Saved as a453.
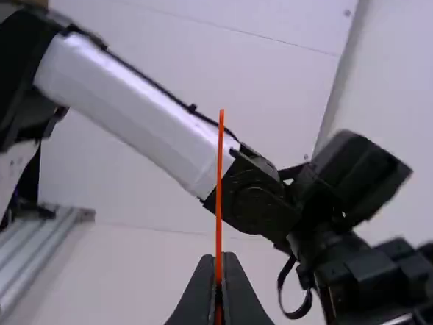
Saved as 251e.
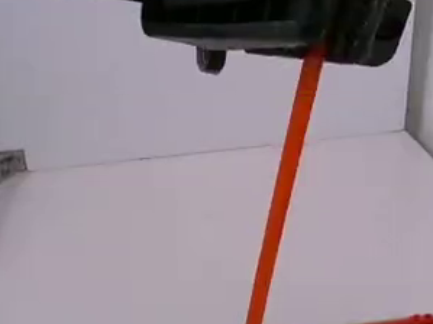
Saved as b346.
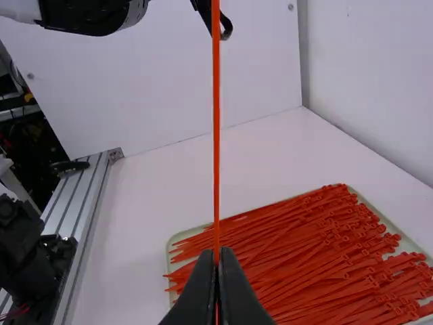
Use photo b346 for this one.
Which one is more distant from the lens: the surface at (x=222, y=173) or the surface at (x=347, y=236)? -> the surface at (x=222, y=173)
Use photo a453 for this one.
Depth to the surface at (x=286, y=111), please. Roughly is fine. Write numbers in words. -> eight hundred twenty-seven millimetres
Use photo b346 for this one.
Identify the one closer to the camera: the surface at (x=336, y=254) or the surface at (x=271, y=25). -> the surface at (x=336, y=254)
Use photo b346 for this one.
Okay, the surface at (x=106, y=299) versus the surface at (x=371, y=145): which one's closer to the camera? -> the surface at (x=106, y=299)
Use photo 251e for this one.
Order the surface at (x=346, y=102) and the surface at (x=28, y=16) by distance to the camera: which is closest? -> the surface at (x=28, y=16)
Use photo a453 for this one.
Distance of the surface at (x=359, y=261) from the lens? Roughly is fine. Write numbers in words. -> one hundred seventy-eight millimetres
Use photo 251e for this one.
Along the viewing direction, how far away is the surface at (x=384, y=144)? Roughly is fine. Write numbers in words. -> nine hundred millimetres
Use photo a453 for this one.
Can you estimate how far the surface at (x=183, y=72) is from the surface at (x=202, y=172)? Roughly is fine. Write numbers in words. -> five hundred eighty-one millimetres
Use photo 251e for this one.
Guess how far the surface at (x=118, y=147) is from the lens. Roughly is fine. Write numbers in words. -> eight hundred seventy-four millimetres
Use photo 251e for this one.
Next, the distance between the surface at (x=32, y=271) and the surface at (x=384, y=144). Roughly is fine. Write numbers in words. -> five hundred fifty-eight millimetres
